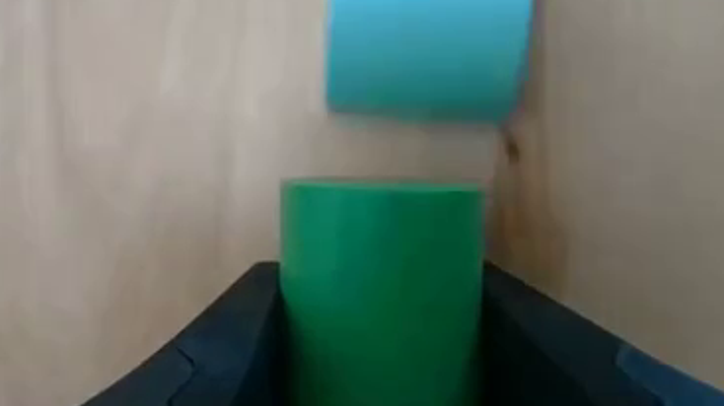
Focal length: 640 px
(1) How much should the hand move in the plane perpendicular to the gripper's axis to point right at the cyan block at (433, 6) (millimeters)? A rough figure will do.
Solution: right 8 mm and up 49 mm
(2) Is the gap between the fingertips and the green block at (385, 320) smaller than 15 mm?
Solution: no
